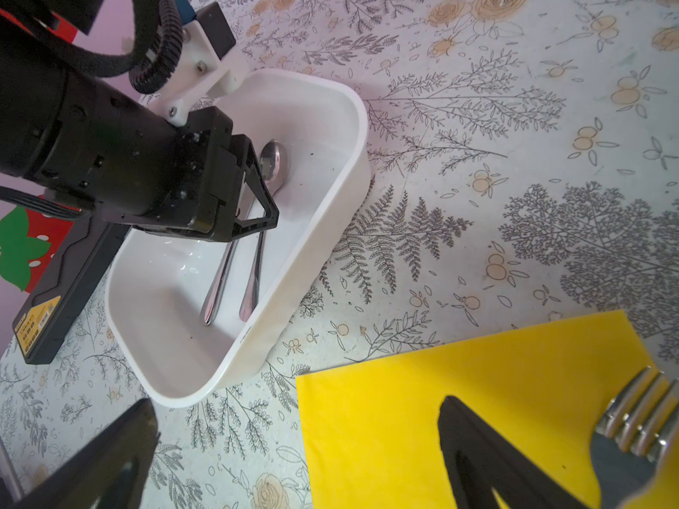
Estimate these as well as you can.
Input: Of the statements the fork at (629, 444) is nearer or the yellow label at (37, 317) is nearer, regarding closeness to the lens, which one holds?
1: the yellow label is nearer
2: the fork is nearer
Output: 2
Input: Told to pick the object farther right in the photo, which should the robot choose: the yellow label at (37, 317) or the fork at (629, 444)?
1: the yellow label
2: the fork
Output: 2
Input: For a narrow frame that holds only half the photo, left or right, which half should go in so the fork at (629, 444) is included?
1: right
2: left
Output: 1
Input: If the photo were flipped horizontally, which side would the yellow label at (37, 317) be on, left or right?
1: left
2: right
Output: 2
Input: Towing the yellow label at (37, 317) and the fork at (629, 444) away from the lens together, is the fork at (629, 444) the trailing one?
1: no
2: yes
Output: 2
